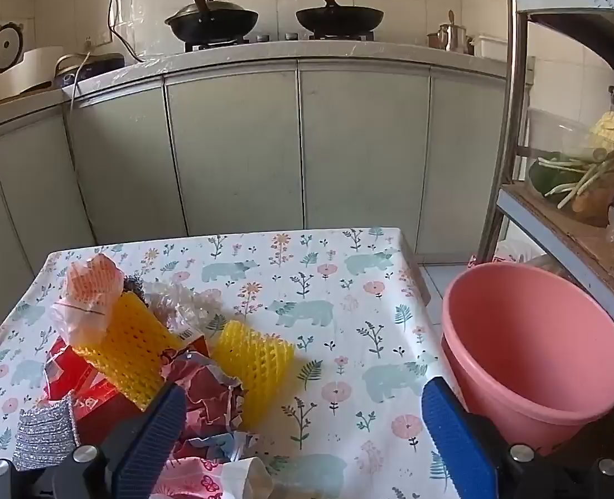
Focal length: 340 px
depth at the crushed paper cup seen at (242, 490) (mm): 142
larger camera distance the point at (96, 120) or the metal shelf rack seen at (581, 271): point at (96, 120)
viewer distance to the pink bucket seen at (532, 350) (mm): 378
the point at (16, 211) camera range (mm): 686
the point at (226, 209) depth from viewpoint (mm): 1108
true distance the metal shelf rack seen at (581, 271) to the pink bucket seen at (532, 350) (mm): 135
